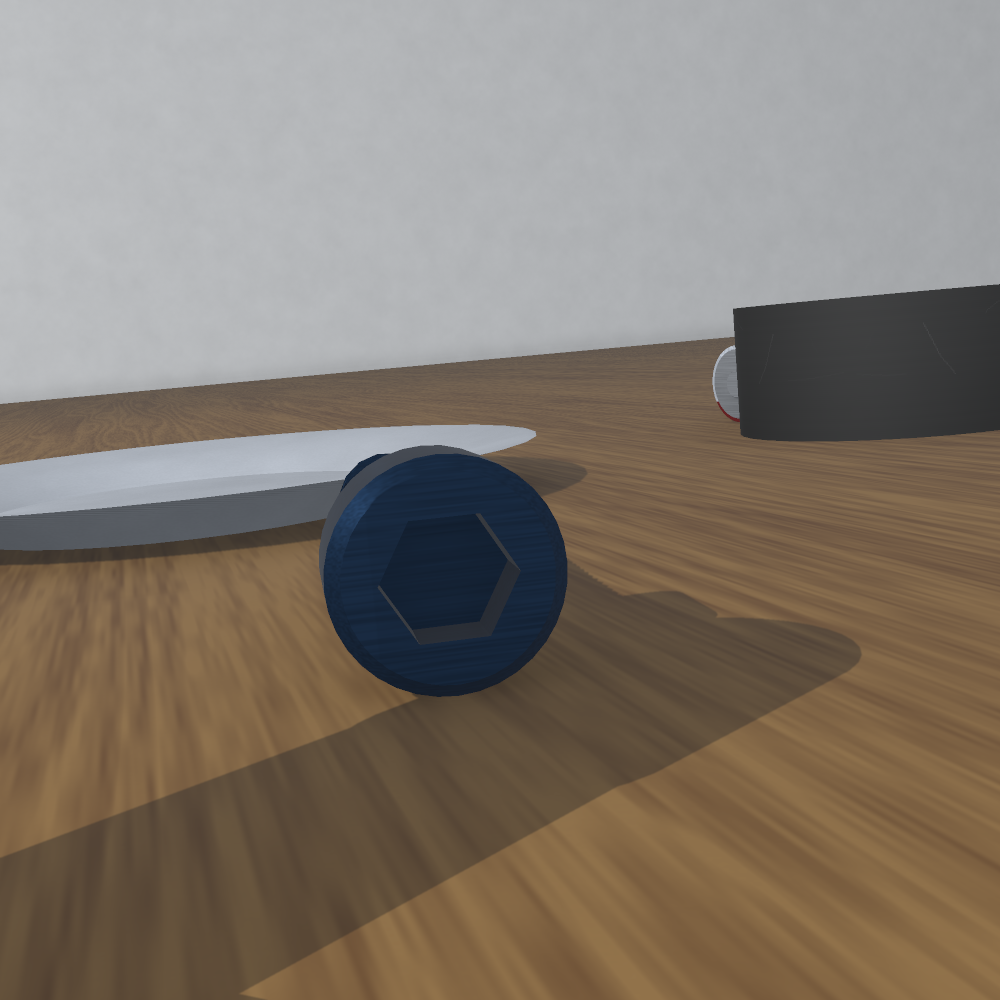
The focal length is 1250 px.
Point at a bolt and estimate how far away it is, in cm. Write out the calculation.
Pixel: (441, 570)
Endpoints: (324, 593), (564, 545)
Size in the image = sqrt((564 - 324)**2 + (593 - 545)**2) = 245 px
Actual size ~ 3.1 cm
Depth = focal length * actual size / size in the image = 1250 * 3.1 / 245 = 15.8 cm
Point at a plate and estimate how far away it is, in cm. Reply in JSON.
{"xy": [200, 479], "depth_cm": 44.3}
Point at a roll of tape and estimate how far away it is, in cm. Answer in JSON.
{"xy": [870, 366], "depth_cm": 41.5}
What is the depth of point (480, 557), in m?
0.164
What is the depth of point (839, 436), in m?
0.424
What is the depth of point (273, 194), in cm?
264.2
